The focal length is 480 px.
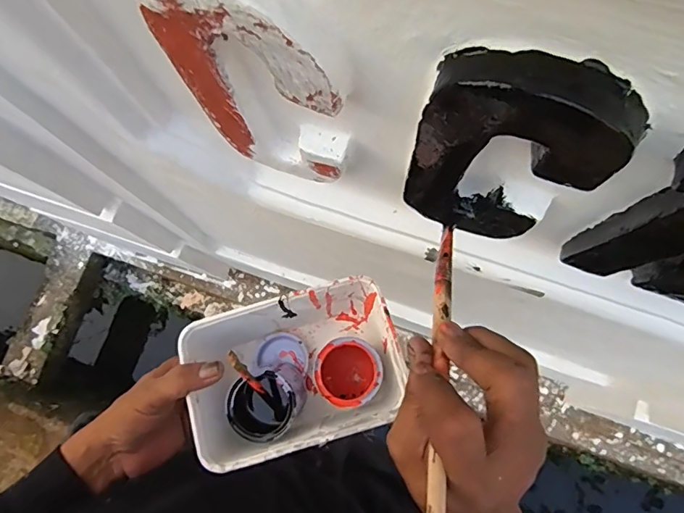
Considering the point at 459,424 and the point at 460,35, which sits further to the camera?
the point at 459,424

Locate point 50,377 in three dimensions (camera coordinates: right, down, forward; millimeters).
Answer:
(-868, 361, 1431)

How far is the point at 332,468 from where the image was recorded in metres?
0.50

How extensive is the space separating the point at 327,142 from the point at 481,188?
0.11 m

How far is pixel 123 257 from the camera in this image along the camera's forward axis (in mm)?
1460

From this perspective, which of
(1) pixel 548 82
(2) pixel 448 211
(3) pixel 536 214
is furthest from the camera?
(2) pixel 448 211

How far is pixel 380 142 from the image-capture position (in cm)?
32.6

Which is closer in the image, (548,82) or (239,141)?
(548,82)

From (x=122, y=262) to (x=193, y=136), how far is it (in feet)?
4.24

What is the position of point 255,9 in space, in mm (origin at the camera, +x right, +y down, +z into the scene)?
(-34, -98, 191)

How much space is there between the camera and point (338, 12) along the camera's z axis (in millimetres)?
199

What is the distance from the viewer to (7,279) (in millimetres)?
2093

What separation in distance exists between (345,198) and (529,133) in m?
0.24

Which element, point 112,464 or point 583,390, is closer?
point 112,464

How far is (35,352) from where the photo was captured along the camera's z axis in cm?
142.0

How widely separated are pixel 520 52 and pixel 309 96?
10.4 centimetres

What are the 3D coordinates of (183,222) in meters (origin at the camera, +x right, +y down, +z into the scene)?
(-0.294, -0.062, 0.892)

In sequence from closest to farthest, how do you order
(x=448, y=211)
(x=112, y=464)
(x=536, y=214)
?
(x=536, y=214) < (x=448, y=211) < (x=112, y=464)

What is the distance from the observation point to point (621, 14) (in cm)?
14.9

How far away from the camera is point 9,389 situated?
4.428 feet

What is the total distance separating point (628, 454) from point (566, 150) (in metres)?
1.50

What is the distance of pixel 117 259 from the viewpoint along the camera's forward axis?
1479 millimetres

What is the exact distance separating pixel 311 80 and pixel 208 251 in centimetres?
91.1
